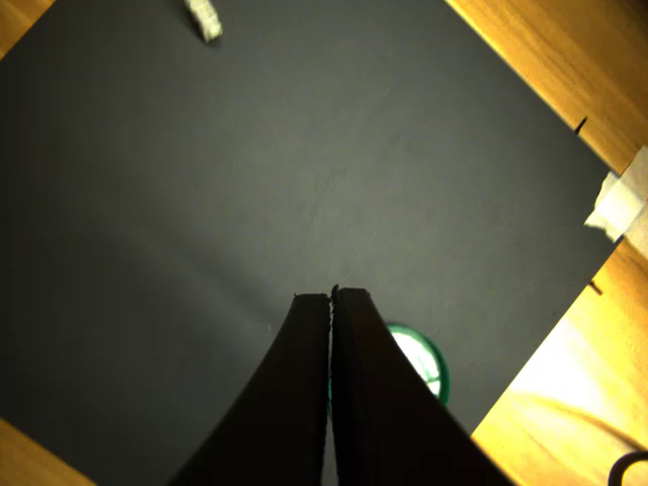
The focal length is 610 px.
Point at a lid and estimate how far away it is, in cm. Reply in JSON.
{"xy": [425, 358], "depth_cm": 35.8}
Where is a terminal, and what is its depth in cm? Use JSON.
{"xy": [206, 17], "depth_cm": 31.4}
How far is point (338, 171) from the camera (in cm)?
34.1
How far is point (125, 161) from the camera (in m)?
0.323
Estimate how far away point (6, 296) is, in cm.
32.3
